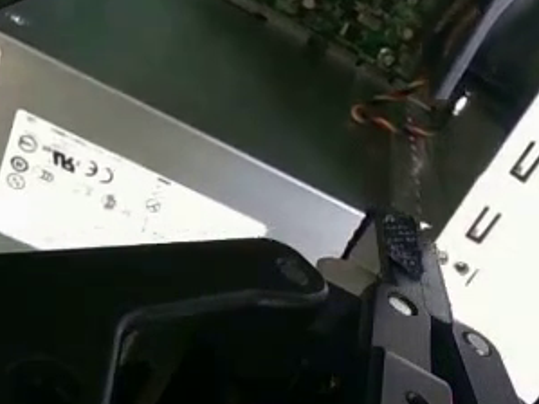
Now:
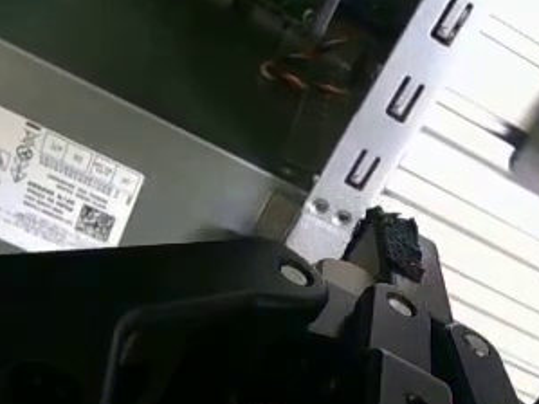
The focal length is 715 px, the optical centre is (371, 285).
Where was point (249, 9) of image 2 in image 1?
[324, 47]
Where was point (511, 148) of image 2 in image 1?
out of view
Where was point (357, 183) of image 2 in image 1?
[477, 236]
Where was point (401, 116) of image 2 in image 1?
[523, 176]
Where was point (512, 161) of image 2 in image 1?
out of view
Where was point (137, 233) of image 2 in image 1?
hidden
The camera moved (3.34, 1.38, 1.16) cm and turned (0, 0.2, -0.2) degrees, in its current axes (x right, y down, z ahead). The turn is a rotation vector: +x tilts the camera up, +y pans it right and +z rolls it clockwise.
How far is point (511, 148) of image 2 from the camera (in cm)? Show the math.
In image 1: out of view, so can't triangulate
Estimated depth ≈ 36.8 cm
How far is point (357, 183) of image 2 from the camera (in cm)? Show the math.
In image 1: (477, 236)
Lens distortion: small
With the camera's turn undone = (477, 236) rotated by (0, -0.2, 0.2) degrees = (475, 236)
Shift in x = 475 - 357 = 118 px
Pixels from centre = 475 - 371 = 104 px
Depth = (focal length · move right - pixels from centre · move ahead) / shift = (715 · 3.34 - 104 · 1.16) / 118 = (2388.1 - 120.64) / 118 = 2267.46 / 118 = 19.2 cm
